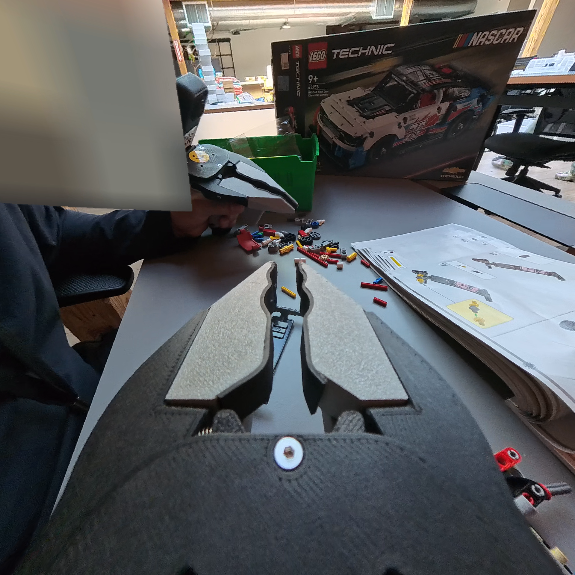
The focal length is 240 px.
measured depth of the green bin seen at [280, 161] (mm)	410
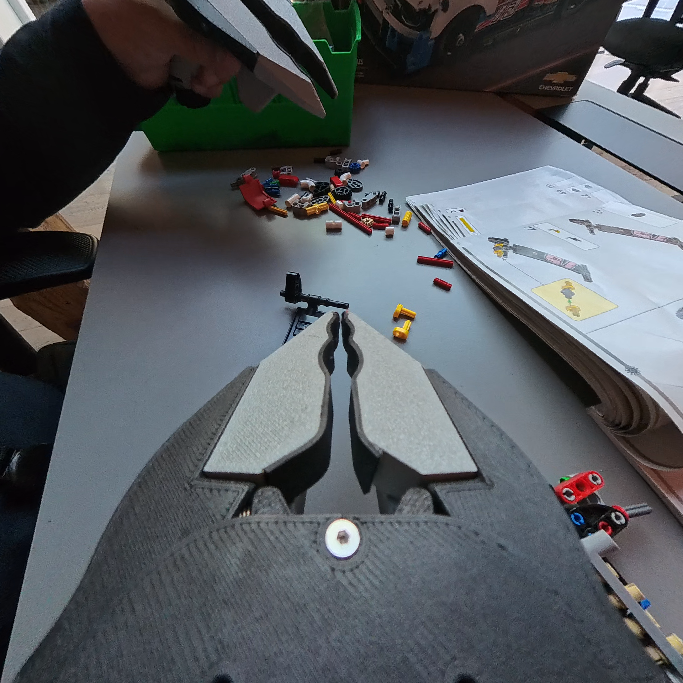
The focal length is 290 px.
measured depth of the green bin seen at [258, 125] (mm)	362
